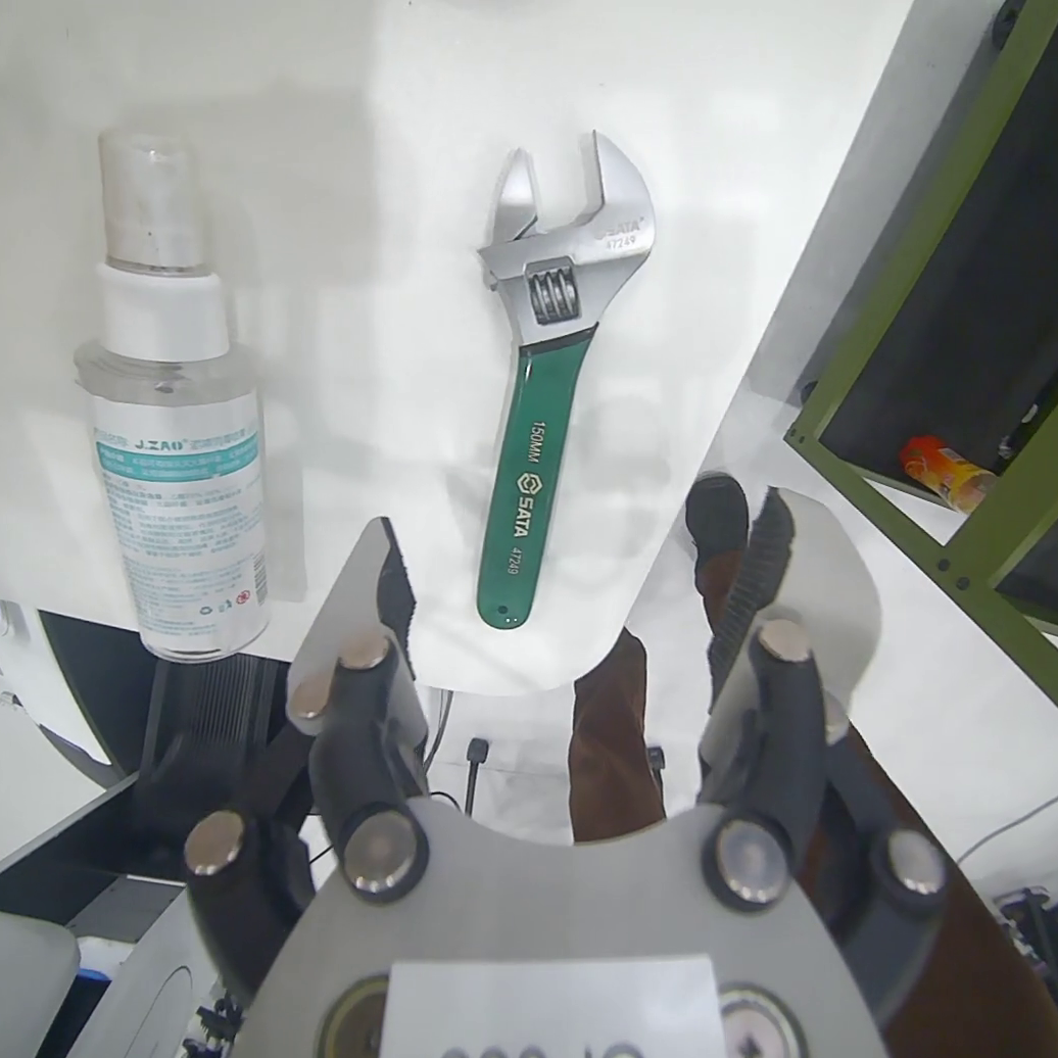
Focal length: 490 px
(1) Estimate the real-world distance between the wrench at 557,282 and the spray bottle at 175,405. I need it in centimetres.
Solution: Roughly 9.6 cm in a straight line.
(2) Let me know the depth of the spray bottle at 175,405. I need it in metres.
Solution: About 0.111 m.
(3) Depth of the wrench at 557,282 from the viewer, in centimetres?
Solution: The wrench at 557,282 sits about 12.5 cm away.
